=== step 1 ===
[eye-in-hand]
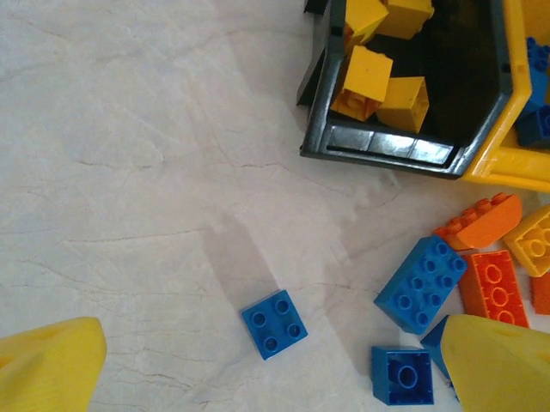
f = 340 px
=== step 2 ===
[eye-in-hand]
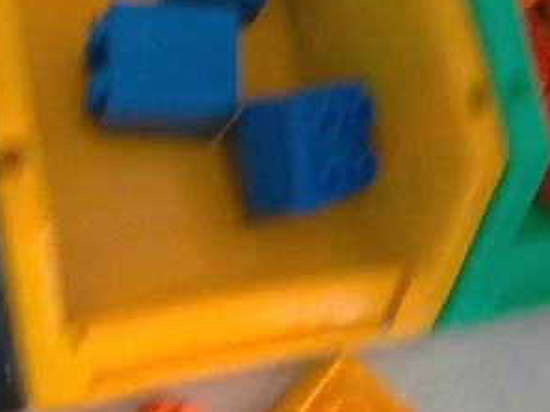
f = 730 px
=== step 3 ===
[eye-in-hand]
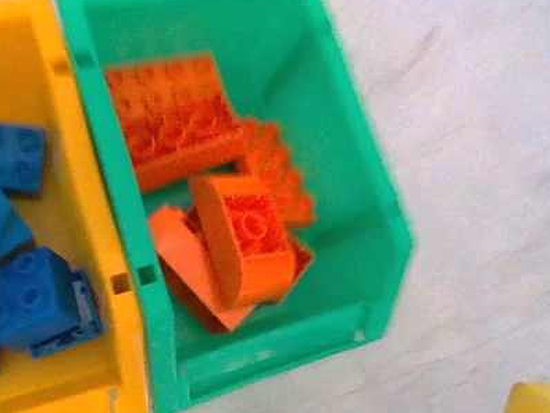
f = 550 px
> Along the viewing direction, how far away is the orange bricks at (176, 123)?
10.5 inches
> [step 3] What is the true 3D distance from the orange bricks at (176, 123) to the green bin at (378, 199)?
4.1 inches
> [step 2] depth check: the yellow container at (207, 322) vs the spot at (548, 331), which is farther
The spot at (548, 331)
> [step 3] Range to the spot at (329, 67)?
9.8 inches
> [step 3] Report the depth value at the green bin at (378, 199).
9.6 inches
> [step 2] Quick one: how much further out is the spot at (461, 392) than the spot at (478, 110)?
2.8 inches
